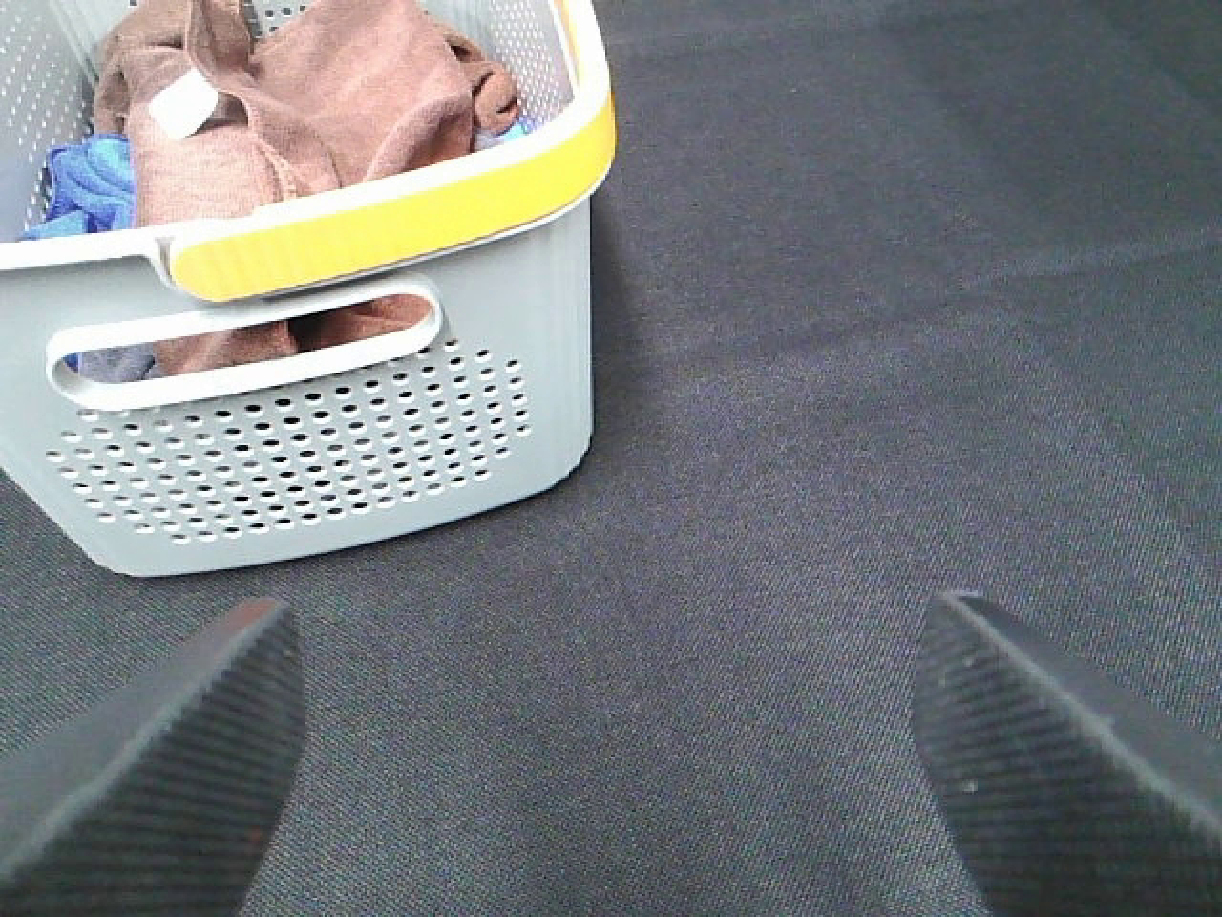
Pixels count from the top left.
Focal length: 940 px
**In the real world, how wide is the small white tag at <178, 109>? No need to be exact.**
About 3 cm.

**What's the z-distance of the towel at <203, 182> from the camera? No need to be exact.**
Maybe 45 cm.

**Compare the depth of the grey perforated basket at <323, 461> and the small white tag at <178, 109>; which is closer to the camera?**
The grey perforated basket.

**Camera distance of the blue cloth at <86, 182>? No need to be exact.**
47 cm from the camera.

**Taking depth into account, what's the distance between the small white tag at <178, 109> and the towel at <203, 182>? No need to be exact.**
They're about 6 cm apart.

